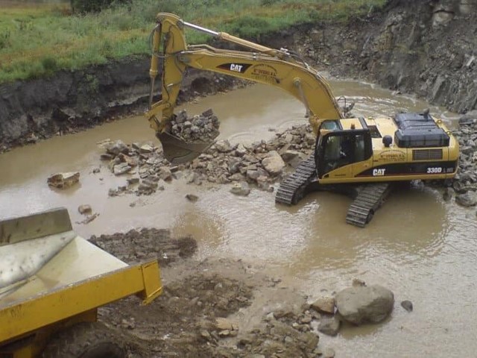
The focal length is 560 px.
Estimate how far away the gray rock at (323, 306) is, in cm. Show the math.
Endpoints: (310, 305), (335, 305)
True span ≈ 38.9 cm
Span in pixels = 335 − 310 = 25 px
Distance = focal length × true span / span in pixels = 560 × 38.9 / 25 = 871.4 cm
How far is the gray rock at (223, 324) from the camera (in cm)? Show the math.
Endpoints: (215, 324), (232, 324)
True span ≈ 26.0 cm
Span in pixels = 232 − 215 = 17 px
Distance = focal length × true span / span in pixels = 560 × 26.0 / 17 = 856.5 cm
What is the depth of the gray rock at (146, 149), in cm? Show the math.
Endpoints: (139, 148), (154, 148)
True span ≈ 39.3 cm
Span in pixels = 154 − 139 = 15 px
Distance = focal length × true span / span in pixels = 560 × 39.3 / 15 = 1467.2 cm
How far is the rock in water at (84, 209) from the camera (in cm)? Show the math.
Endpoints: (77, 209), (92, 209)
True span ≈ 31.4 cm
Span in pixels = 92 − 77 = 15 px
Distance = focal length × true span / span in pixels = 560 × 31.4 / 15 = 1172.3 cm
